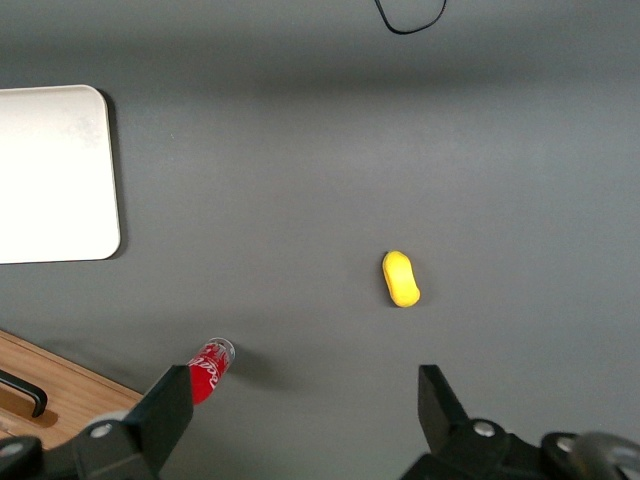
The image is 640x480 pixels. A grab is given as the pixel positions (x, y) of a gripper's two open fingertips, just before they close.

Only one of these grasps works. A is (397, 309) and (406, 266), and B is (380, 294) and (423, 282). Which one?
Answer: B

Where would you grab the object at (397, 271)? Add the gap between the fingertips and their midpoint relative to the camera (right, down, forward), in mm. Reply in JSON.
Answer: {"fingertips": [[379, 283], [417, 272]], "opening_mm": 59, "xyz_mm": [111, 57, 582]}

